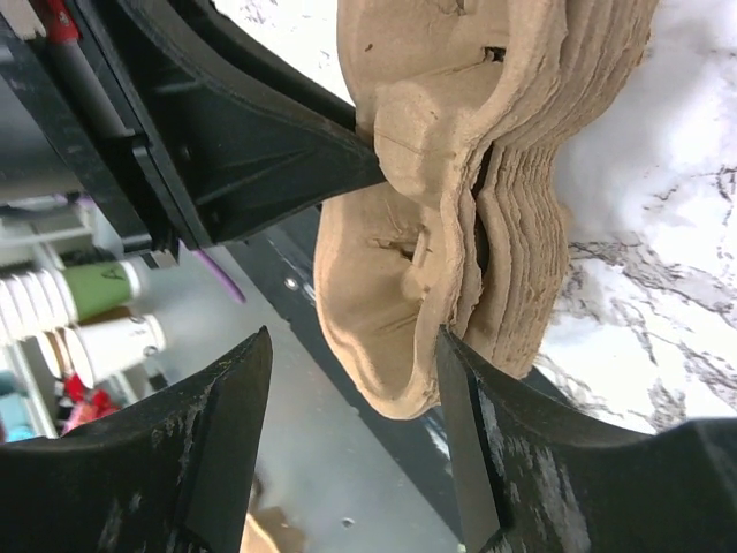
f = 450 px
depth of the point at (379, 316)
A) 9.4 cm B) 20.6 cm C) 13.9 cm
B) 20.6 cm
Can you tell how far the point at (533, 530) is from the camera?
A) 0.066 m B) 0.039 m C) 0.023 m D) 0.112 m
A) 0.066 m
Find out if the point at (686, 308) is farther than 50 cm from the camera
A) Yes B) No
B) No
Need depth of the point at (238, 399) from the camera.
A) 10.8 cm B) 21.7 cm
A) 10.8 cm
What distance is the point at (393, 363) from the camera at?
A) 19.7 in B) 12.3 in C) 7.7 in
C) 7.7 in
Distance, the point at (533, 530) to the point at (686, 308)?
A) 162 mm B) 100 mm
A) 162 mm
